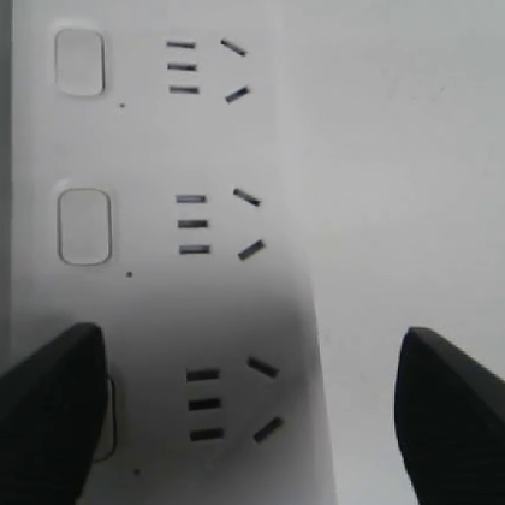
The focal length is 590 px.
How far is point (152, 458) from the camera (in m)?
0.12
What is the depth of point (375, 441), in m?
0.17
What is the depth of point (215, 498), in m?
0.13
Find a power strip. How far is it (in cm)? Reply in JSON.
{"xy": [153, 229], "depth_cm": 13.7}
